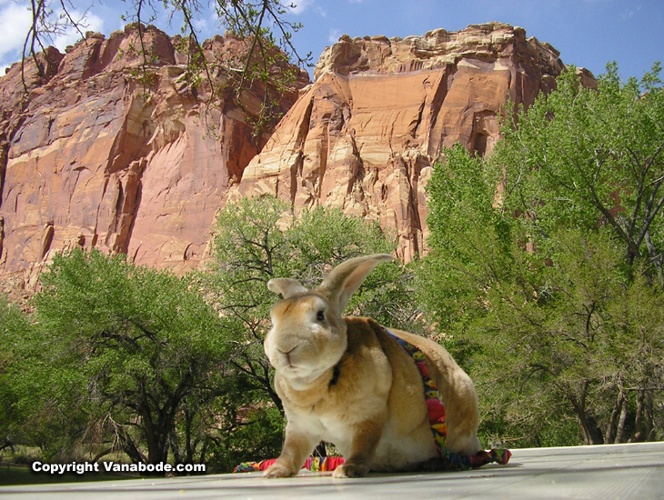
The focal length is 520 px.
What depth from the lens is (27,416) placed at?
48.7ft

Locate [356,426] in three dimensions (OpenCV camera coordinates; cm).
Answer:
(14, 99, 290)

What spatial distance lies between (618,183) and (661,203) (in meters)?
3.49

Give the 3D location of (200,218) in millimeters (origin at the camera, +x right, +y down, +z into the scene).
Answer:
(-11046, -2637, 43531)

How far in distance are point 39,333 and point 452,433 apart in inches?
649

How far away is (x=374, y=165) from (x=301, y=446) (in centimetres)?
3733

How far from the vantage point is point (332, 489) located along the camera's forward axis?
192cm

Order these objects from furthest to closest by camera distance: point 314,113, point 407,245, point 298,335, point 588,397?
1. point 314,113
2. point 407,245
3. point 588,397
4. point 298,335

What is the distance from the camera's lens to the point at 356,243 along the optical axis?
1770cm

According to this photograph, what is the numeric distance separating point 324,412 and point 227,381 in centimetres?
1421

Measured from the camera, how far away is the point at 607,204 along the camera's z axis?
18516 millimetres

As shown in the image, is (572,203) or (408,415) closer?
(408,415)

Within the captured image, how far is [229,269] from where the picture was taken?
53.6 ft

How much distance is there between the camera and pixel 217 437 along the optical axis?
18.7 meters

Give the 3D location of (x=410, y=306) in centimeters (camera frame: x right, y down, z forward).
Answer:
(259, 187, 1708)

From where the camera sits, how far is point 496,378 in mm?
13188

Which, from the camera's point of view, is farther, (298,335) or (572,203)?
(572,203)

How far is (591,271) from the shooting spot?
13.7 metres

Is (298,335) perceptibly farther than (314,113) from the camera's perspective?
No

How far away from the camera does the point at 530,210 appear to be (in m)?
19.5

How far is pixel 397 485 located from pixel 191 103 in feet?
160

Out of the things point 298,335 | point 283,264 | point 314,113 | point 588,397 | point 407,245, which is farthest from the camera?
point 314,113

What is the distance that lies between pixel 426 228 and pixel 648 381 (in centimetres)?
2474
